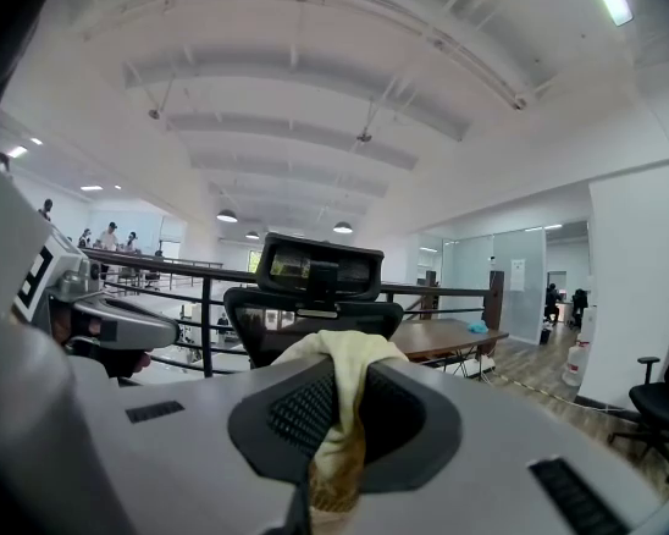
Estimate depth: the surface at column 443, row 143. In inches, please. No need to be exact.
103 inches.
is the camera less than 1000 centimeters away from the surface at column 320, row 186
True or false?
True.
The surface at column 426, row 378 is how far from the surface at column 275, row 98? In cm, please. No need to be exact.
364 centimeters.
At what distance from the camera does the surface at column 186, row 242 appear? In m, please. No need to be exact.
4.90 meters.
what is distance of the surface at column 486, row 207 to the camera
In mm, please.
1978 millimeters.
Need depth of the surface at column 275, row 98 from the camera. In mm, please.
2267 millimeters.
